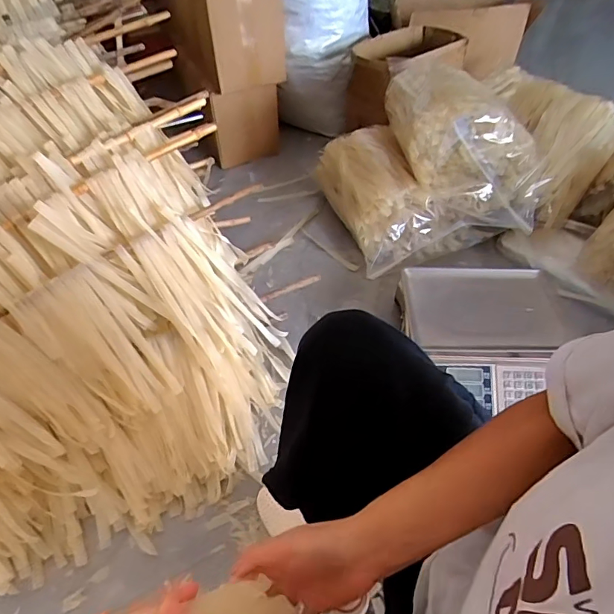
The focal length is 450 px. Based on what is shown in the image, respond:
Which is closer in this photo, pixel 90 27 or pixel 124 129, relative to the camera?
pixel 124 129

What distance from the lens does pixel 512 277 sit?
102.3 cm

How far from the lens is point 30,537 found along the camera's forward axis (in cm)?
73.0

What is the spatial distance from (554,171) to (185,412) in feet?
3.201

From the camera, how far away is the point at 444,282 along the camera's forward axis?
3.302ft

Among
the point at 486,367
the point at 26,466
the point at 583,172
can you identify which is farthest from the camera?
the point at 583,172

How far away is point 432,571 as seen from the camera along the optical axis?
439 millimetres

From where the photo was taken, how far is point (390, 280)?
3.663ft

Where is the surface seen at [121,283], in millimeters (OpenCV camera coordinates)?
(-356, -45, 867)

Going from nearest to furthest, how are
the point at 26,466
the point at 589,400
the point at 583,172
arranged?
the point at 589,400, the point at 26,466, the point at 583,172

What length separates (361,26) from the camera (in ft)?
4.771

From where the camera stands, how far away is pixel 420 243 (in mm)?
1106

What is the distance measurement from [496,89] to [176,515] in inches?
51.57

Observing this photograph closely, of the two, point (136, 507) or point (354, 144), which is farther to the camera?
point (354, 144)

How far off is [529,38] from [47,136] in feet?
5.371

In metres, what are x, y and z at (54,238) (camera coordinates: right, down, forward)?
(-0.456, -0.123, 0.819)

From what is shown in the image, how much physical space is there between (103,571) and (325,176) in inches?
40.35

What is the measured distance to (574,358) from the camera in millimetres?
381

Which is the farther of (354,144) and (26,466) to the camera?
(354,144)

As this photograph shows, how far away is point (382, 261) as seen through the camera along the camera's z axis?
45.07 inches

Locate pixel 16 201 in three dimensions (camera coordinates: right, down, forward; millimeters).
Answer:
(-542, -197, 846)

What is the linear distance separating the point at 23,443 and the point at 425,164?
968 millimetres

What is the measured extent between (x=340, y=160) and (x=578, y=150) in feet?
1.888
